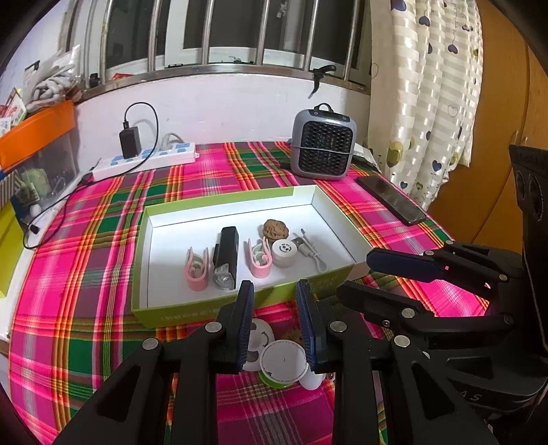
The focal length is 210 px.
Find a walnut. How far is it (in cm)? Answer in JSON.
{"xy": [274, 230], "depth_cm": 23.6}
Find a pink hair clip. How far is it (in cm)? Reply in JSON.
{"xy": [197, 268], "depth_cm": 19.7}
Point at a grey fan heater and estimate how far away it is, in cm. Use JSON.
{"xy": [324, 136], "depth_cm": 34.2}
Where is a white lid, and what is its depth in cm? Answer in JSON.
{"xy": [282, 359], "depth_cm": 12.8}
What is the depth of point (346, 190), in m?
0.39
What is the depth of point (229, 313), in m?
0.09
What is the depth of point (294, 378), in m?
0.12
